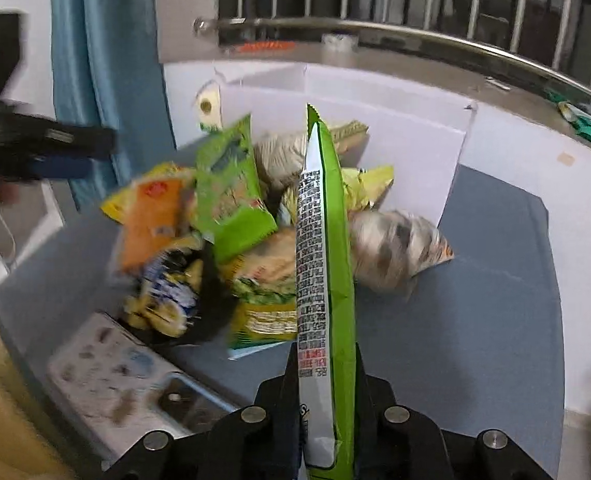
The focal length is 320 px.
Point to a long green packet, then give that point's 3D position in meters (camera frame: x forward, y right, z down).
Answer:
[325,277], at (0.082, 0.008, 0.010)

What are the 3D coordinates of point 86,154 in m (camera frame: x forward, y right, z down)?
(0.140, -0.112, -0.048)

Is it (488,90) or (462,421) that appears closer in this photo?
(462,421)

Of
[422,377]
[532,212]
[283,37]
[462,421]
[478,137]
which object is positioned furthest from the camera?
[283,37]

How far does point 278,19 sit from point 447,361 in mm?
1081

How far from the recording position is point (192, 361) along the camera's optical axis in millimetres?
205

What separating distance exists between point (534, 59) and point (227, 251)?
93.6 centimetres

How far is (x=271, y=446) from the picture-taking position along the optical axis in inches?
2.53

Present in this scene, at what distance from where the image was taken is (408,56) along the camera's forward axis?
80.1 cm

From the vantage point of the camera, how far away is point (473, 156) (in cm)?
45.5

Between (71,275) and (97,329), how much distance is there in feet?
0.325

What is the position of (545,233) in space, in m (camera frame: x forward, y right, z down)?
(0.333, 0.333, -0.018)

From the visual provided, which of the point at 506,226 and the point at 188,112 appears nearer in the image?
the point at 506,226

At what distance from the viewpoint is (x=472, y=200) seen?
378mm

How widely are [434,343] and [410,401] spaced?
54 millimetres

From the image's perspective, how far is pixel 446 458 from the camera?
50mm

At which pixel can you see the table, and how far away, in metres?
(483, 329), 0.224 metres

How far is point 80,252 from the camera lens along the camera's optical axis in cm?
29.6

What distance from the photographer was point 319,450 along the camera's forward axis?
66mm
